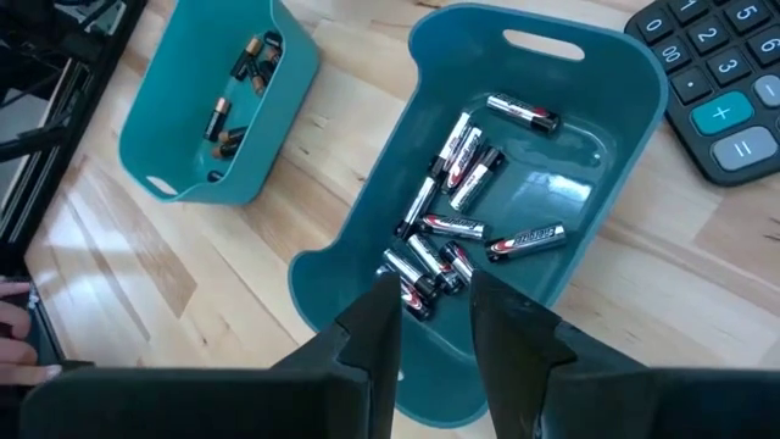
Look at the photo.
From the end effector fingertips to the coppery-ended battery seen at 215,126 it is 39.9 centimetres.
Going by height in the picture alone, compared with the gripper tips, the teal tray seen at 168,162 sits higher.
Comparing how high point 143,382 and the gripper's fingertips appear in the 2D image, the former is lower.
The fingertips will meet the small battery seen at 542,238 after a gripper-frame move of 7.7 centimetres right, 3.5 centimetres down and 12.5 centimetres forward.
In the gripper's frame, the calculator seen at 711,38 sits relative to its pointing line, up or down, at 7.6 centimetres up.
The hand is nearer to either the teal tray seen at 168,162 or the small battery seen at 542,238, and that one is the small battery.
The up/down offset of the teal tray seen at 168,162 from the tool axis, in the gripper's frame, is 2.8 centimetres down.
